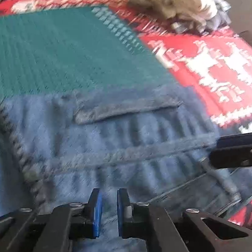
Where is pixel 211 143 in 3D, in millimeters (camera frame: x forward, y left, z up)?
(246, -96, -19)

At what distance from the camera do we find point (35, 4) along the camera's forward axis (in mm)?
411

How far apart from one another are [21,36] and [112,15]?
193mm

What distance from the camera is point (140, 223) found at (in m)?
0.096

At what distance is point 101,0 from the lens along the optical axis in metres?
0.481

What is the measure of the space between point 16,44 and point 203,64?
32.5 cm

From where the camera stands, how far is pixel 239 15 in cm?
138.1

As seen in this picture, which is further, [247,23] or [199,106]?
[247,23]

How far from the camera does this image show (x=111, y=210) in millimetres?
173

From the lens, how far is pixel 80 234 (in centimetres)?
9.1

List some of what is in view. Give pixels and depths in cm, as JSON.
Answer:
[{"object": "jeans", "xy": [112, 141], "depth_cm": 21.3}]

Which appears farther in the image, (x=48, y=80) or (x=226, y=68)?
(x=226, y=68)

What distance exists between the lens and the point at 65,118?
0.214 metres

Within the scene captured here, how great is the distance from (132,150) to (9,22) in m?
0.335

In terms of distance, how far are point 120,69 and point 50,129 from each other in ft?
0.523

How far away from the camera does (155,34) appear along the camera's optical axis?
0.423m

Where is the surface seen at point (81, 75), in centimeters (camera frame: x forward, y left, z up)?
(29.9, 5.8, 6.9)

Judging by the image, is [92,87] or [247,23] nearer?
[92,87]
